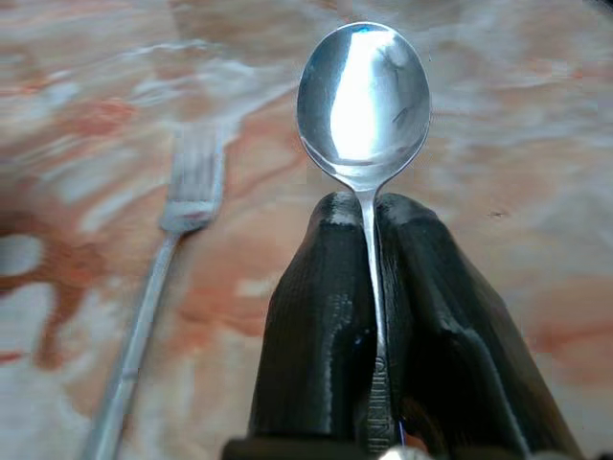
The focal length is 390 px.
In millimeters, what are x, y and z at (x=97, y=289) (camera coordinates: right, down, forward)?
(-76, 23, 140)

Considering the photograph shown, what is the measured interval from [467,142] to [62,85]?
260 millimetres

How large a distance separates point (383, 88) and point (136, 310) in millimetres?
110

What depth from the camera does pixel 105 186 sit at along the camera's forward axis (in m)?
0.180

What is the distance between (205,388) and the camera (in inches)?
4.46

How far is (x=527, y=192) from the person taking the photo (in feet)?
0.495

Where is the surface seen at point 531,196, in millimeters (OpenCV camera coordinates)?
(88, -11, 149)

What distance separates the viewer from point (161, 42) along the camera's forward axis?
29.5cm

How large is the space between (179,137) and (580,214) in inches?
7.27

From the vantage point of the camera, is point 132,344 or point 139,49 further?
point 139,49

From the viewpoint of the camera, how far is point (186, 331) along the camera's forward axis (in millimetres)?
126

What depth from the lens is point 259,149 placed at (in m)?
0.190

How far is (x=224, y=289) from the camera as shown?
136 mm

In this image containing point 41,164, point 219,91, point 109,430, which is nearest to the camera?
point 109,430

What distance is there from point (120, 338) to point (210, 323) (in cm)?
3.0

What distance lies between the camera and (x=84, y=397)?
0.113 meters

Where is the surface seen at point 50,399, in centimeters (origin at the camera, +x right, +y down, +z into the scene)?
(-7.5, 5.1, 11.4)

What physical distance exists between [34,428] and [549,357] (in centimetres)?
14.5

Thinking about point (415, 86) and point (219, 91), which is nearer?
point (415, 86)

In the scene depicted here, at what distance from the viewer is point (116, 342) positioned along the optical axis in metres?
0.125

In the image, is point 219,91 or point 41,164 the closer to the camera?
point 41,164

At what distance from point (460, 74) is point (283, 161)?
0.123 metres

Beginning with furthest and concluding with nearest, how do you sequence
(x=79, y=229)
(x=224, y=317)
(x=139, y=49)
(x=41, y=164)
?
(x=139, y=49), (x=41, y=164), (x=79, y=229), (x=224, y=317)
